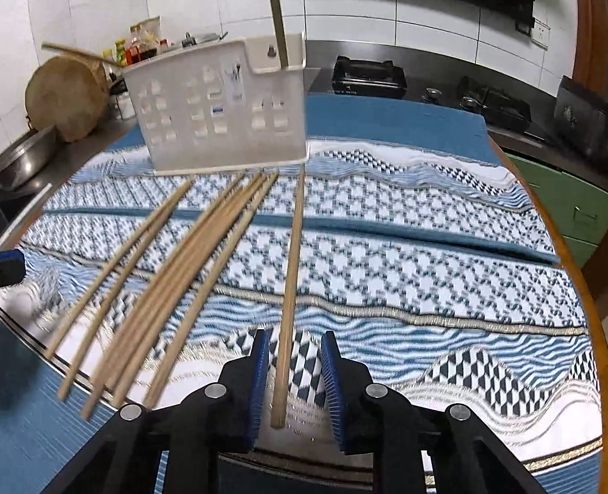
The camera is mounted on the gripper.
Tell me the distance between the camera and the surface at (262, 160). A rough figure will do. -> 0.29 m.
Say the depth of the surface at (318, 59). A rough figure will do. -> It's 0.88 m away.
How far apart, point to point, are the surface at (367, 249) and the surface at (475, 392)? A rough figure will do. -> It's about 0.13 m.
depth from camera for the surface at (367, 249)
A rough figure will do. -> Depth: 0.21 m.
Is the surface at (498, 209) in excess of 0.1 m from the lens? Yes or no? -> Yes
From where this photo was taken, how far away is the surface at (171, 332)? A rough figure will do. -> It's 0.16 m away.
